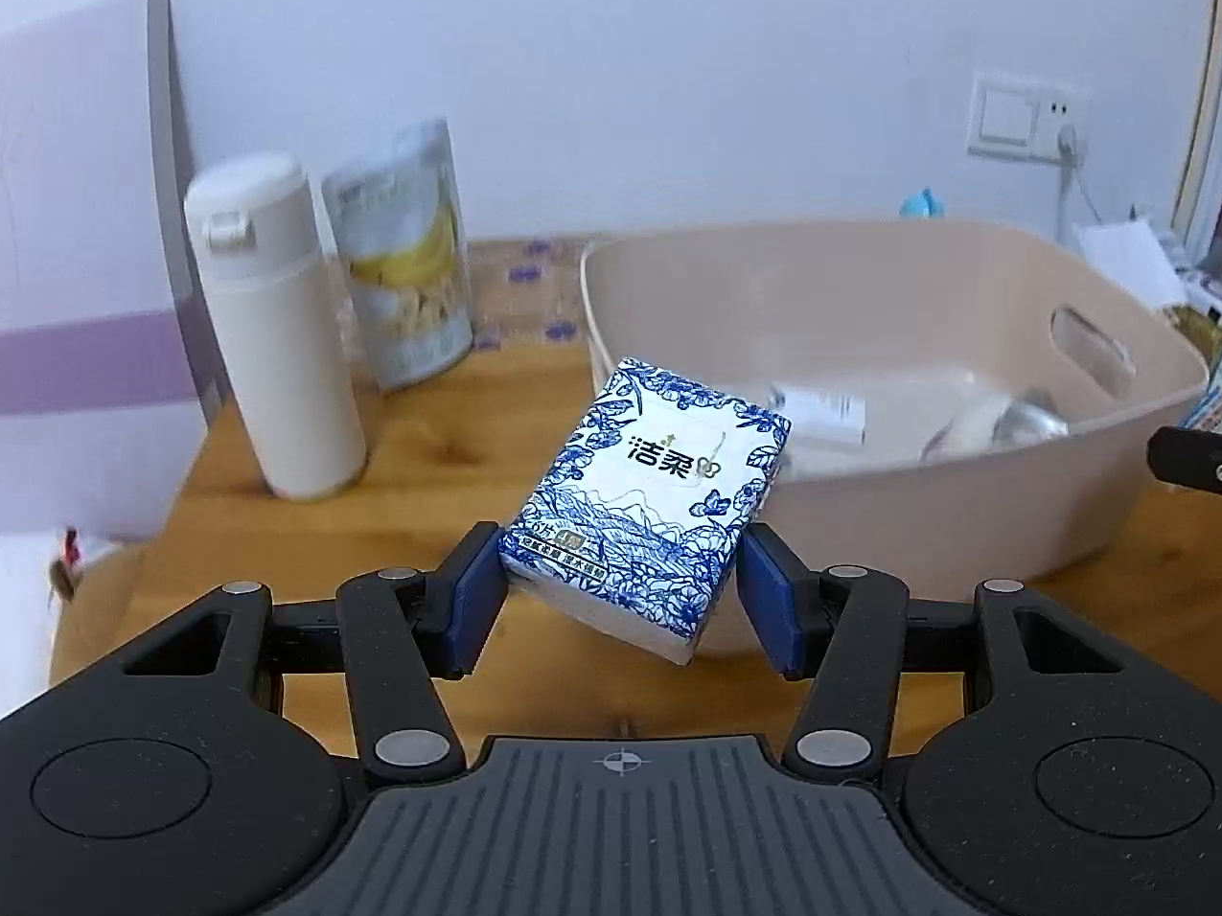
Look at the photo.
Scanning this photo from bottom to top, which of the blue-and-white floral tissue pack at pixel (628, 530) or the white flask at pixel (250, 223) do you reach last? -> The white flask.
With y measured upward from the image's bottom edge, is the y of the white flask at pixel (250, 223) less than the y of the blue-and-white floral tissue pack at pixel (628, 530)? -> No.
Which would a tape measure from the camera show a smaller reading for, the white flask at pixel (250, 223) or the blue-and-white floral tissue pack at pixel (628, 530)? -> The blue-and-white floral tissue pack.
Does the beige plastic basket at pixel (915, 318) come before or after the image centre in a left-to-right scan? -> After.
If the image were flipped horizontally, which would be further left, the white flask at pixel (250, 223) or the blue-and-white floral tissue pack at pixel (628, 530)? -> The blue-and-white floral tissue pack.
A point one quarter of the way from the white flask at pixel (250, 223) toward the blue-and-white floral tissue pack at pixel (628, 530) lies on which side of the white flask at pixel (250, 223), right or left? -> Right.
